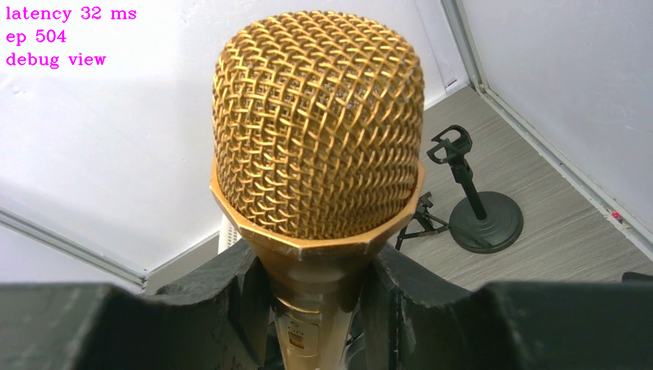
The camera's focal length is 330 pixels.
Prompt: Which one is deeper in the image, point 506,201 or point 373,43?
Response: point 506,201

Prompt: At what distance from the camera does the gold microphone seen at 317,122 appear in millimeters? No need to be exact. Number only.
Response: 64

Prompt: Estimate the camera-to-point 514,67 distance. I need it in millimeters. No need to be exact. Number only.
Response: 577

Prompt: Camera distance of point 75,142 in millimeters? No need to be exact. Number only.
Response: 782

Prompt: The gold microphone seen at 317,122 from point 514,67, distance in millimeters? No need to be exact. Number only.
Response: 646

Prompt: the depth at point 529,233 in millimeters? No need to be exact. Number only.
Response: 503

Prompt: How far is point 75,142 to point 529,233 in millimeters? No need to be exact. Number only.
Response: 959

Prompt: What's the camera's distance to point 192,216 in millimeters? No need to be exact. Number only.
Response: 989

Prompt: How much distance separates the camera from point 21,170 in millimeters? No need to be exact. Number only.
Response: 812

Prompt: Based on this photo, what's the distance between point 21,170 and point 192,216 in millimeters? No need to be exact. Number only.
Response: 419

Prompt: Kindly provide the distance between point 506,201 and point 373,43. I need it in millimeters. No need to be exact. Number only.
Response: 551

